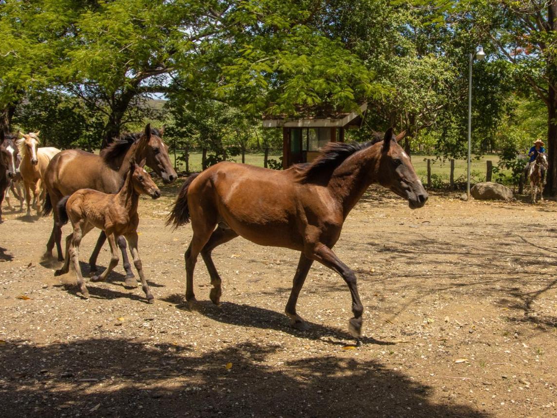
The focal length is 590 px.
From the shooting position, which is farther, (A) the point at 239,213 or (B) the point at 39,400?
(A) the point at 239,213

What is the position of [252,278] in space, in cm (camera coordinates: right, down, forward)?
(-37, 100, 855)

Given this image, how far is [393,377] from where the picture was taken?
5133mm

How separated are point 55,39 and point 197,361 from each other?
16317 mm

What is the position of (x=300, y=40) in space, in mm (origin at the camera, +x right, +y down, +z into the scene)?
(677, -5155, 18154)

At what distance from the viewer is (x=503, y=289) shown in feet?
25.4

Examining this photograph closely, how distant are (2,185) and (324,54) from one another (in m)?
9.83

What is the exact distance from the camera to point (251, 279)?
8.52 m

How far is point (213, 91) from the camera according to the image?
55.5ft

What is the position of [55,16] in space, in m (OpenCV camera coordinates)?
(-6.91, -5.97, 18.39)

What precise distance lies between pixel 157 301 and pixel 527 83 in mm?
17301

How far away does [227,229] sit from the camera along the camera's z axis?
7.38 m

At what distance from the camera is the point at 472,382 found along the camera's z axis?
5.01 m

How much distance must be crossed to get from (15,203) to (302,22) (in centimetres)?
1087

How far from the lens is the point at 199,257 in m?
9.93

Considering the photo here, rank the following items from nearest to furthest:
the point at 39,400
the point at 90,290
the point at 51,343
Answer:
1. the point at 39,400
2. the point at 51,343
3. the point at 90,290

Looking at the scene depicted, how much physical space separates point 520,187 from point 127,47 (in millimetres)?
14379

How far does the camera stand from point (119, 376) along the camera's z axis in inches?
198

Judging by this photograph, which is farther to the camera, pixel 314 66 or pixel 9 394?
pixel 314 66

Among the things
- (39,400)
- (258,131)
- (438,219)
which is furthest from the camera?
(258,131)

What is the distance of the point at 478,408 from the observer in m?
4.50

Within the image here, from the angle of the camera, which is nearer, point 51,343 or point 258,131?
point 51,343

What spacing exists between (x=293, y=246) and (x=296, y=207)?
453 mm
